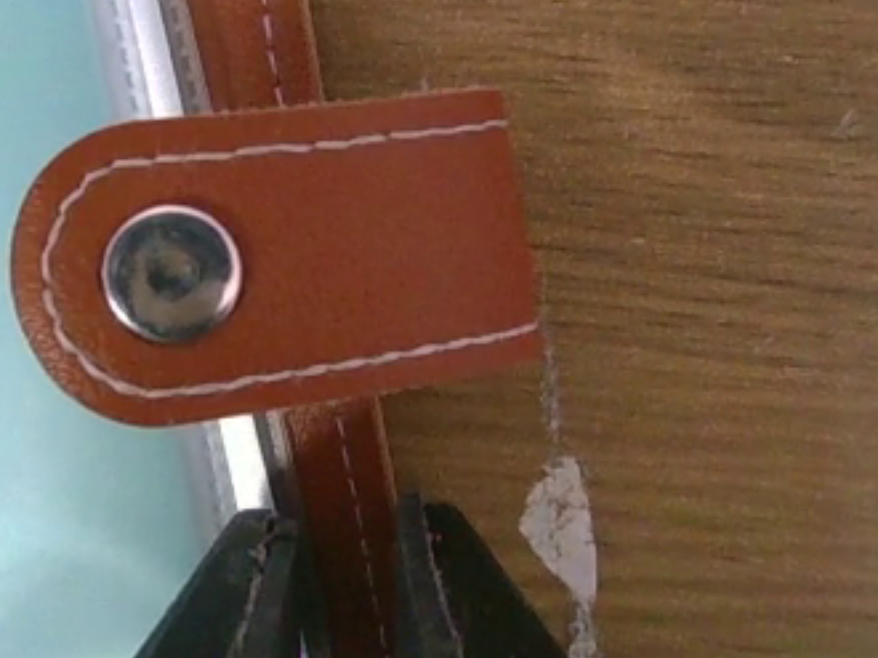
Query: What three-part shift, in the hand's frame, reaches the card holder at (373,217) (cm)? Round it. Don't use digits.
Result: Right zero centimetres, then up four centimetres, then back one centimetre
